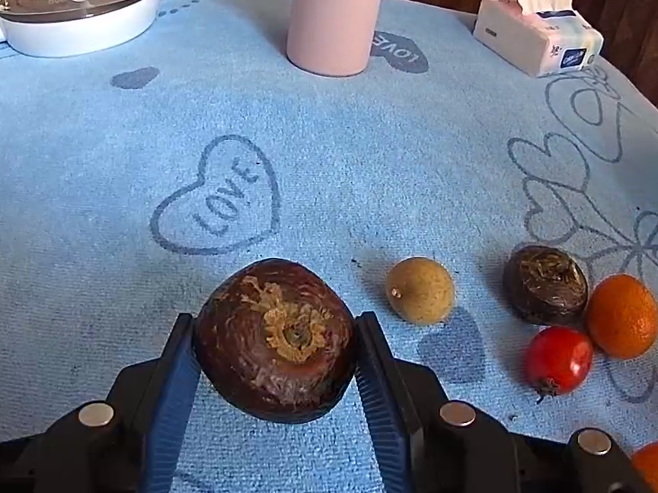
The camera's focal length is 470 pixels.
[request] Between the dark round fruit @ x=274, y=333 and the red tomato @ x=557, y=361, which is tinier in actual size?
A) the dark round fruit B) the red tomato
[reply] B
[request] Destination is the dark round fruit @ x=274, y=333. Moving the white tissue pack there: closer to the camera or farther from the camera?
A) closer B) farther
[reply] A
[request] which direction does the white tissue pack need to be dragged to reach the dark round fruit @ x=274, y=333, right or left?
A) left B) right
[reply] A
